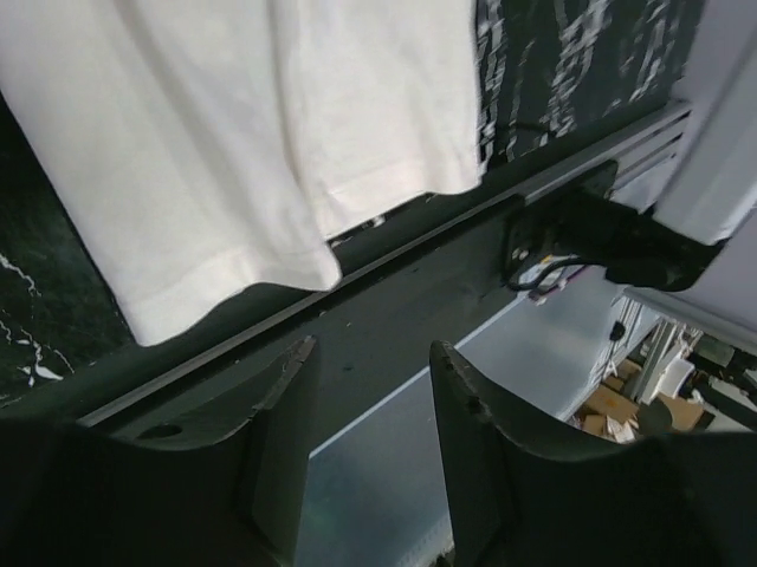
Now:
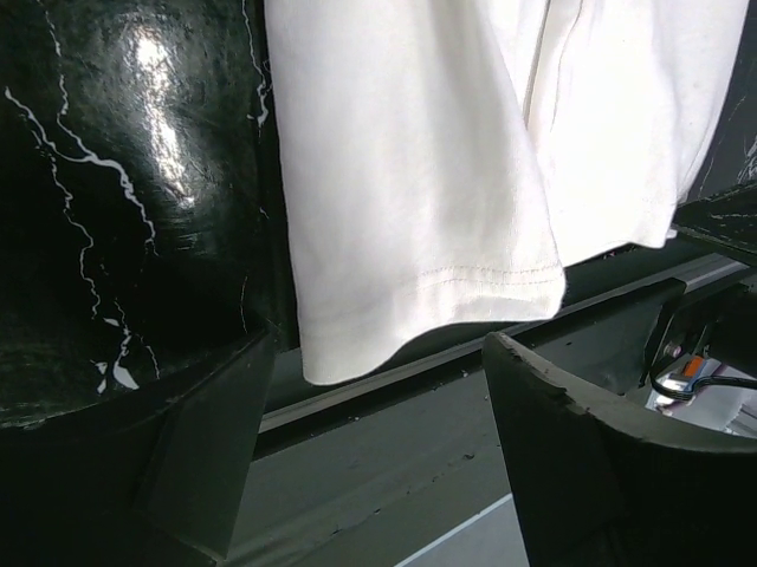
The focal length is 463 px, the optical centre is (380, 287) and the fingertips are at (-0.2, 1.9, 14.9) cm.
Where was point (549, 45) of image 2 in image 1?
[285, 63]
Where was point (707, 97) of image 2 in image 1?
[456, 70]
